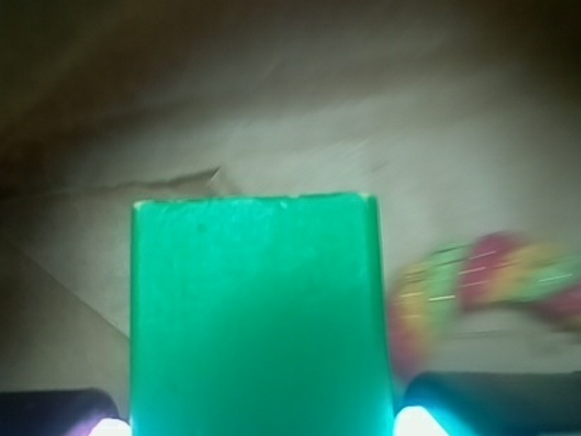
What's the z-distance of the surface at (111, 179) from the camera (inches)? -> 5.5 inches
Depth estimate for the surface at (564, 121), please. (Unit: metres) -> 0.140 metres
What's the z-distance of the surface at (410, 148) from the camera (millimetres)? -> 140 millimetres
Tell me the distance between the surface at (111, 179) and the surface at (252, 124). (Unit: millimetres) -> 46 millimetres
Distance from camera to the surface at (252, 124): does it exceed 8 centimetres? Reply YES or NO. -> YES
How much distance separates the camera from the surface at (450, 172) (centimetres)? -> 13.8 centimetres
